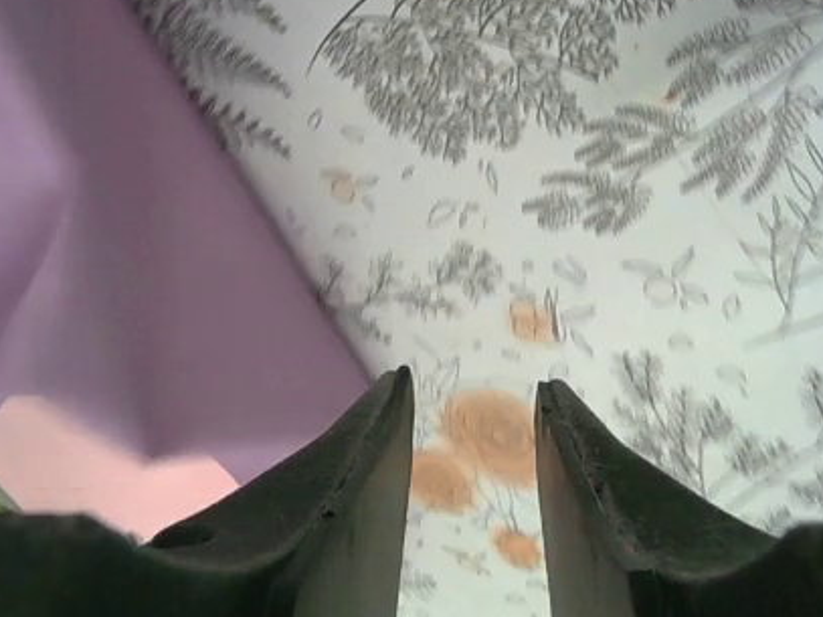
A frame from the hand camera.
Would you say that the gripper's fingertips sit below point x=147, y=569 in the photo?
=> No.
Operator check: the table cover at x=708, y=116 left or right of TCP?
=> Right.
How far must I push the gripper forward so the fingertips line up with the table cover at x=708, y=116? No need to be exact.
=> Roughly 6cm.
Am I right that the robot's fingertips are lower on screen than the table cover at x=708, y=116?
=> Yes.
